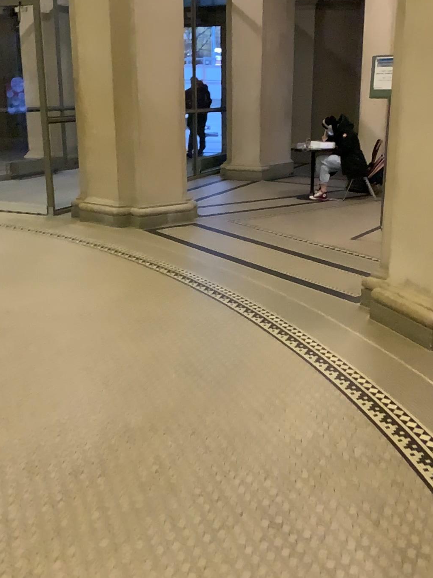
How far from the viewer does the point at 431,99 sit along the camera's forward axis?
3.88 metres

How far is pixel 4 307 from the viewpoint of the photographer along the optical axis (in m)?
4.73

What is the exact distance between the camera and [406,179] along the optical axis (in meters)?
4.27

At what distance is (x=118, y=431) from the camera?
311cm

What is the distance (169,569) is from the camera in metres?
2.23

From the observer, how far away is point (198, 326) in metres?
4.40

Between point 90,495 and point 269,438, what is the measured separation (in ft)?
2.75

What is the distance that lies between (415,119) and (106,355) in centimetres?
236

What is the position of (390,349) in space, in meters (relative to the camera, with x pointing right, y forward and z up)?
(1.04, 4.02, -0.36)

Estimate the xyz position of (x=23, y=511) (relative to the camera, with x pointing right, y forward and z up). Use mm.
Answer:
(-706, 2536, -813)

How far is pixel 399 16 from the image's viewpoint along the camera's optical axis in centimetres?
422

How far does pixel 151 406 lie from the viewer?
3.36 metres

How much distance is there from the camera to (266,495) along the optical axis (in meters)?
2.61

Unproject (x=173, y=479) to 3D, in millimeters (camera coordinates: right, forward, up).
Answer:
(-171, 2734, -758)

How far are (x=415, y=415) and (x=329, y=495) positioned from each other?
0.82 meters
